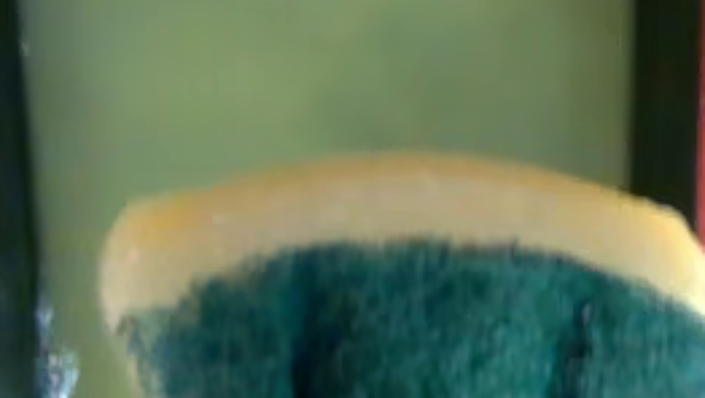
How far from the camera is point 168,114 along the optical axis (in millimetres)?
254

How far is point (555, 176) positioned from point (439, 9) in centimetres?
5.7

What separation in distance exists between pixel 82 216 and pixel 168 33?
57 millimetres

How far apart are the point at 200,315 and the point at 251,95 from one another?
0.611 feet

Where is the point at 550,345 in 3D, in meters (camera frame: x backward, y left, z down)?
(-0.073, -0.017, 0.013)

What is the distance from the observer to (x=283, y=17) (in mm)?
251

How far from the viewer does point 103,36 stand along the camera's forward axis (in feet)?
0.830

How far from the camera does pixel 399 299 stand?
2.76 inches

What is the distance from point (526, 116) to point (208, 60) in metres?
0.091

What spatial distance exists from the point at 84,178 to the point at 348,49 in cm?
8.3

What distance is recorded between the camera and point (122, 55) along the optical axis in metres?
0.253

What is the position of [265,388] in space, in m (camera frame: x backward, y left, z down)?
(-0.073, 0.007, 0.016)

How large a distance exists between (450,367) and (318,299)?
0.012m

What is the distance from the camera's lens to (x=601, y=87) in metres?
0.250

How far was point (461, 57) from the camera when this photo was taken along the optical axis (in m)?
0.251

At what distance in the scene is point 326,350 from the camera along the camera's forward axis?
7.2 centimetres

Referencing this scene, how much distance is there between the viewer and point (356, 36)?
251 mm

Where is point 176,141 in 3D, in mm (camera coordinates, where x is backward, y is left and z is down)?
(-255, 49, -16)
